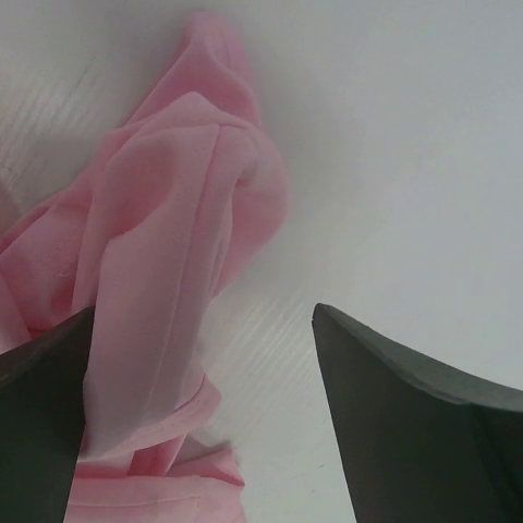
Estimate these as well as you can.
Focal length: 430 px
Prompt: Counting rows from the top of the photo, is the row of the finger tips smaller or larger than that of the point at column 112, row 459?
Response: The row number is smaller for the finger tips.

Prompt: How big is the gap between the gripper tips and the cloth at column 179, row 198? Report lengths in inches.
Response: My estimate: 2.1 in.

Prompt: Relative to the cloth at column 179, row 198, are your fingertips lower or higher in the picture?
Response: The fingertips are lower in the picture.

